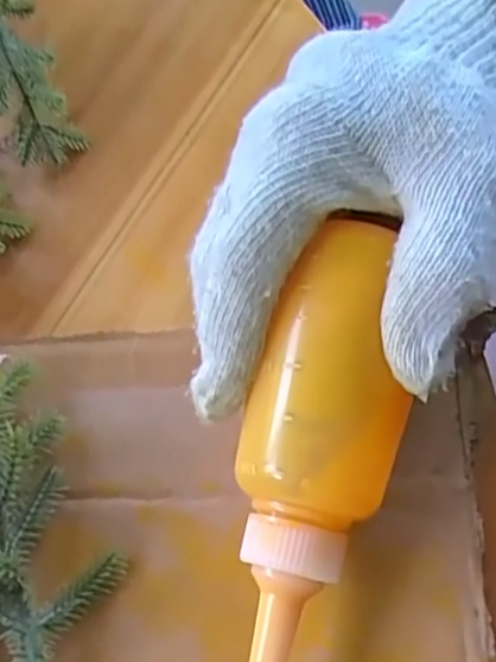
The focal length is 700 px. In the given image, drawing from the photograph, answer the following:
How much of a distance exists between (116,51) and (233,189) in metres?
0.195

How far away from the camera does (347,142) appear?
189 millimetres

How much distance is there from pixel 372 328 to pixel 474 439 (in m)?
0.073

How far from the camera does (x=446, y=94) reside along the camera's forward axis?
0.620ft

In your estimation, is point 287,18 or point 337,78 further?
point 287,18

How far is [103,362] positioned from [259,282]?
3.83 inches

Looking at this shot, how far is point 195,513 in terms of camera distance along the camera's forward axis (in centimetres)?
23.4

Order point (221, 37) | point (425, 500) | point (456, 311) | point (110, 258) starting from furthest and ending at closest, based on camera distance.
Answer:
point (221, 37) → point (110, 258) → point (425, 500) → point (456, 311)

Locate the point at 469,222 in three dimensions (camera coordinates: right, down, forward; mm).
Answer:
(57, -28, 180)

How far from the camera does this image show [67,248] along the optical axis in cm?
31.4

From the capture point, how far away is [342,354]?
0.624 feet

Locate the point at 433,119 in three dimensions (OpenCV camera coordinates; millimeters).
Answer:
(48, -55, 186)

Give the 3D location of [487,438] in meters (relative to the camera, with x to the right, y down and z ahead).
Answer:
(0.082, 0.037, 0.237)

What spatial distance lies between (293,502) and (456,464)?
0.070m

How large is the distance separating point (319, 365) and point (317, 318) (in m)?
0.013

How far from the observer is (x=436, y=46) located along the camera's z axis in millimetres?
201

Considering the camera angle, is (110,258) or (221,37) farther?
(221,37)

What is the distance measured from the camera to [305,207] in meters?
0.190

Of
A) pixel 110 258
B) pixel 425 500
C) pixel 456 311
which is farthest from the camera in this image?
pixel 110 258

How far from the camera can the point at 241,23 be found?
0.343 meters

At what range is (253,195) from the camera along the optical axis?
191mm

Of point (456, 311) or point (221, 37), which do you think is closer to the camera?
point (456, 311)
